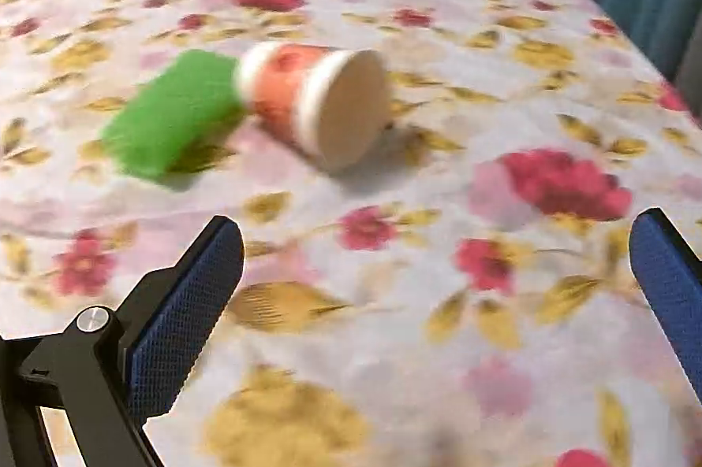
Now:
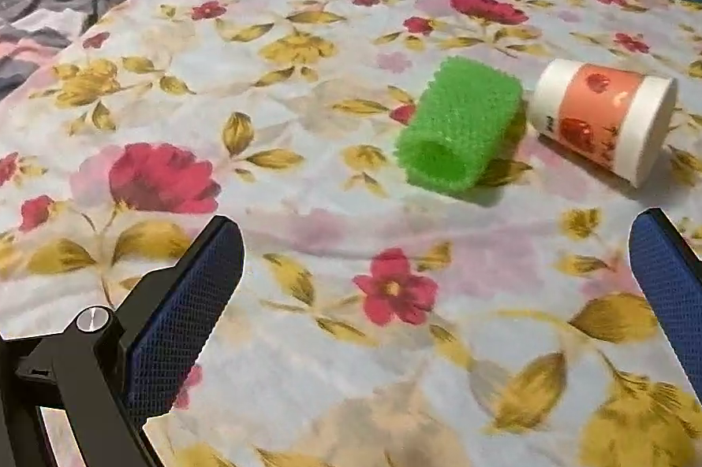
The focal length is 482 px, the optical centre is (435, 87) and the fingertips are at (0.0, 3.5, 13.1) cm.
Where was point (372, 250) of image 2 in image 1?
[73, 230]
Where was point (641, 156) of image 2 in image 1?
[319, 136]
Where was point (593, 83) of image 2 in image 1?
[280, 63]
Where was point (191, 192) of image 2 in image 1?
out of view
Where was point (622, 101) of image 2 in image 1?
[295, 80]
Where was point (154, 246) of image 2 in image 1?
out of view
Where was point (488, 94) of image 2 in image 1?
[204, 83]
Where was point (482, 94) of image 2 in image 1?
[195, 83]
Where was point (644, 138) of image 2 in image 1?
[315, 117]
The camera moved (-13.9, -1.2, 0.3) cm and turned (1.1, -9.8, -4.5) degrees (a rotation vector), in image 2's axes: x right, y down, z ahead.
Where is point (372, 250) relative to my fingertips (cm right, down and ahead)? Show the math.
Match in image 1: (73, 230)
Lens distortion: too large to triangulate
Depth by eye ≈ 23.5 cm
Right of the camera ≈ -3.2 cm
Down from the camera ≈ 8.4 cm
Offset = (right, down, depth) - fingertips = (-3.2, 8.4, 23.5) - (0.0, 3.5, 13.1) = (-3.2, 4.9, 10.4) cm
If I closed now, would that point be between the fingertips? no
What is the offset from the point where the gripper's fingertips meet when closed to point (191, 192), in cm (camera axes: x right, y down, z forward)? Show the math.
Match in image 1: out of view, so can't triangulate
Depth by eye ≈ 25.0 cm
Right of the camera ≈ -14.3 cm
Down from the camera ≈ 6.2 cm
Offset = (right, down, depth) - fingertips = (-14.3, 6.2, 25.0) - (0.0, 3.5, 13.1) = (-14.3, 2.7, 11.9) cm
If I closed now, would that point be between the fingertips? no
